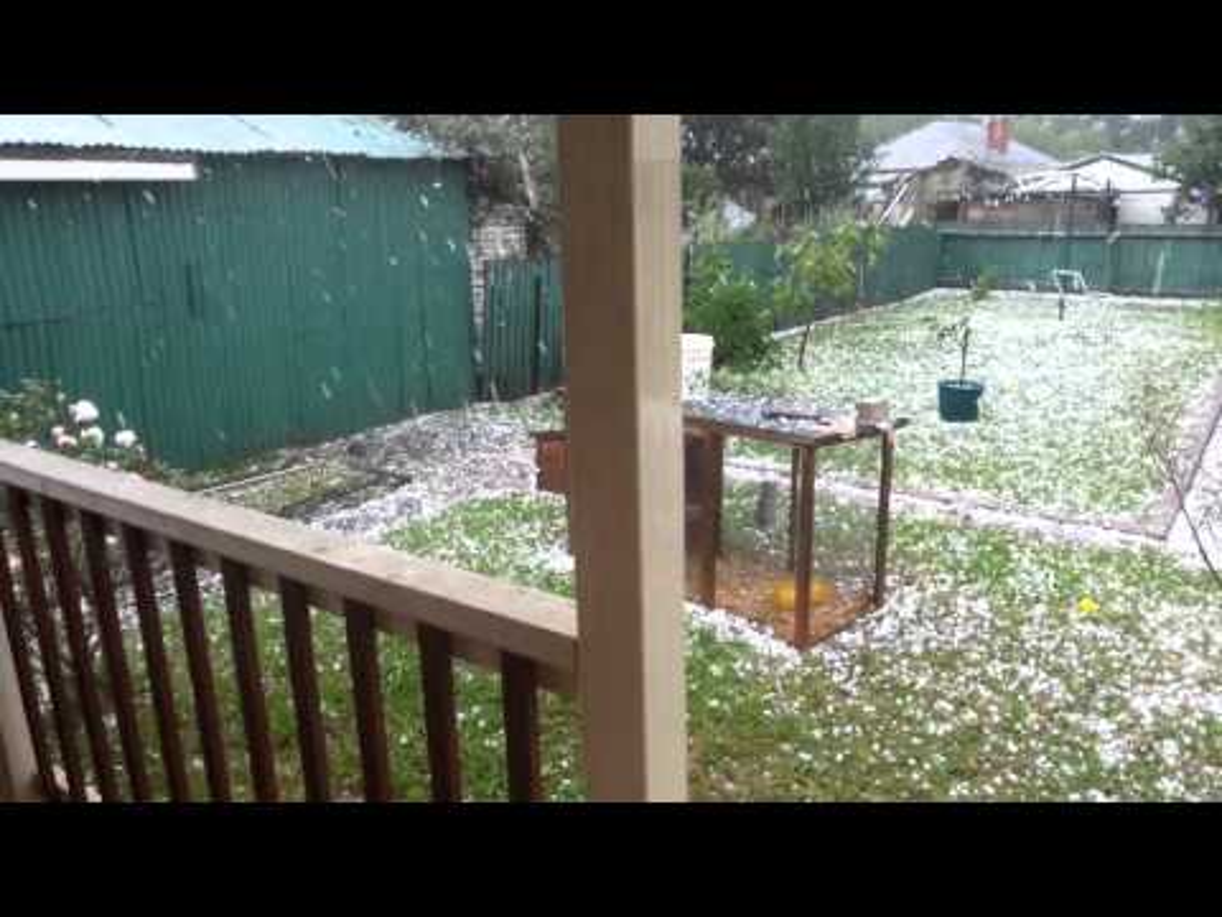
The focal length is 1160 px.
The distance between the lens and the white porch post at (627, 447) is one hundred fifty-two centimetres.
